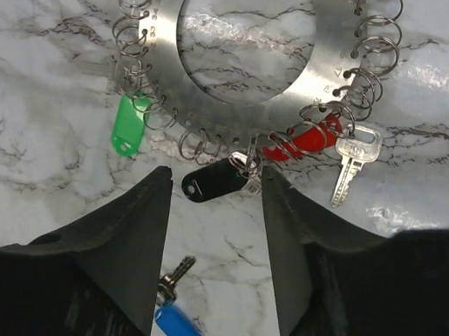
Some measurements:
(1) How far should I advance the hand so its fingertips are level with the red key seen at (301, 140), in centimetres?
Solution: Ignoring sideways offset, the red key seen at (301, 140) is ahead of the fingertips along the gripper's axis by 4.4 cm.
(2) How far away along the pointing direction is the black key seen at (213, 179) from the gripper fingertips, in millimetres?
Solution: The forward offset of the black key seen at (213, 179) from the gripper's fingertips along the gripper's pointing direction is 38 mm.
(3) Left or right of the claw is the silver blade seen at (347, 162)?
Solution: With the gripper as reference, the silver blade seen at (347, 162) sits to the right.
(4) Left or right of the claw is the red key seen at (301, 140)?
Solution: With respect to the fingers, the red key seen at (301, 140) is located on the right.
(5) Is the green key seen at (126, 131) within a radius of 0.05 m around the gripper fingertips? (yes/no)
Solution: No
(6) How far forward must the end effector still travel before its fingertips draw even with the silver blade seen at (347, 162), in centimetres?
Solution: Projected onto the approach axis, the distance from the fingertips to the silver blade seen at (347, 162) comes to 3.3 cm.
